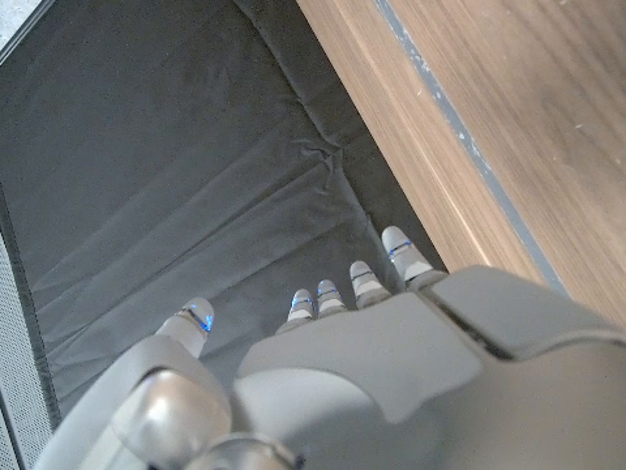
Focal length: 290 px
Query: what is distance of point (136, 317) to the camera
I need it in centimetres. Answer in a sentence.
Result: The camera is separated from point (136, 317) by 57.4 centimetres.
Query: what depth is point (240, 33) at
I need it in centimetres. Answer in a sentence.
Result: Point (240, 33) lies at roughly 58.6 centimetres from the camera.
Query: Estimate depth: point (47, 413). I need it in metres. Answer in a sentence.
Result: The camera sees point (47, 413) at a depth of 0.596 metres.
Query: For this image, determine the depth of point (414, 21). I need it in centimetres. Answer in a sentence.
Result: The depth of point (414, 21) is 24.1 centimetres.
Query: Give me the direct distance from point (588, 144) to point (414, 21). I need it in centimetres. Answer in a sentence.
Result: distance from point (588, 144) to point (414, 21) is roughly 15.1 centimetres
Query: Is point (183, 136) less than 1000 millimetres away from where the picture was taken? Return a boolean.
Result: True
